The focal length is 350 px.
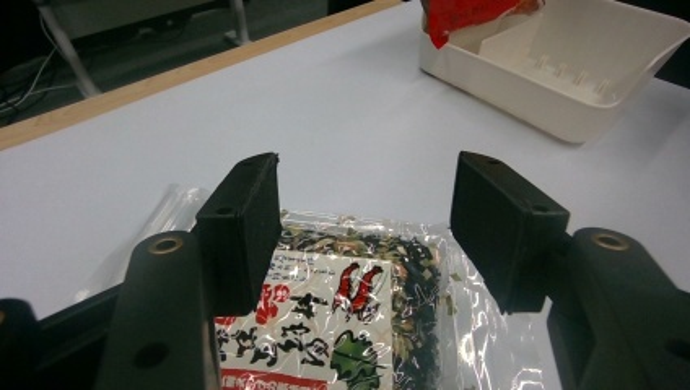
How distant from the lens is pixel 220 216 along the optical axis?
7.6 centimetres

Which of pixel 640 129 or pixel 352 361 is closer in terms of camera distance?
pixel 352 361

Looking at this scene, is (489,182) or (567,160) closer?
(489,182)

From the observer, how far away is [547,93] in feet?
1.089

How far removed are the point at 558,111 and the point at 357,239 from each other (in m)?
0.238

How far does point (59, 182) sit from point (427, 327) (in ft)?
1.042

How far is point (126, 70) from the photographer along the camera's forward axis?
5.487 feet

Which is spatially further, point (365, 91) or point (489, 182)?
point (365, 91)

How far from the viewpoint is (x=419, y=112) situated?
1.259 ft

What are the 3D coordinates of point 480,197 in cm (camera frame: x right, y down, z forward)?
(3.7, 0.1, 9.6)

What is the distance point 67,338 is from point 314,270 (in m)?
0.173

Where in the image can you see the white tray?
(570, 90)

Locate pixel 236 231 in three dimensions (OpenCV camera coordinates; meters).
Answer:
(-0.024, 0.008, 0.077)

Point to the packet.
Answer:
[358,299]

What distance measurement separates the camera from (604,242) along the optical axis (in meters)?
0.073

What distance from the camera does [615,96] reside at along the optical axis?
396mm

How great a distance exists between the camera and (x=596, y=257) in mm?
69

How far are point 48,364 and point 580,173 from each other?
384mm

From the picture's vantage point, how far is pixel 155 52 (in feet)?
5.926
